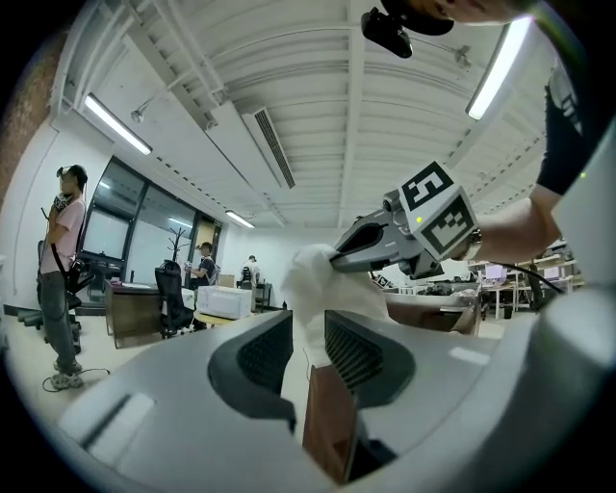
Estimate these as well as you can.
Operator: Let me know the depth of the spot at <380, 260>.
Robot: About 0.158 m
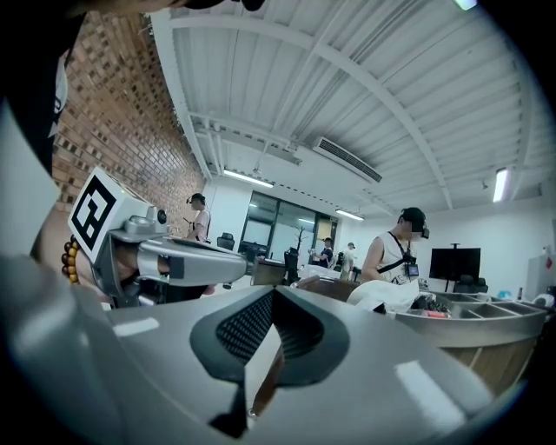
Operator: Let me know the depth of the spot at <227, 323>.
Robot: About 0.060 m
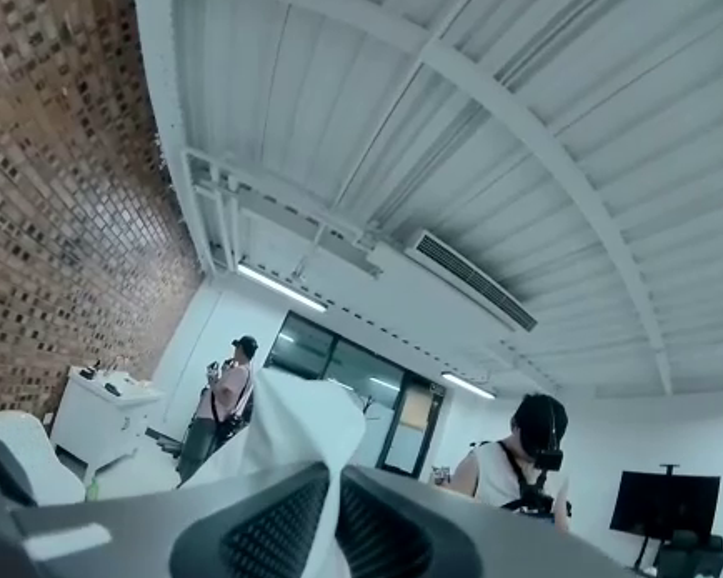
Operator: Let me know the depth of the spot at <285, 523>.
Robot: About 0.061 m
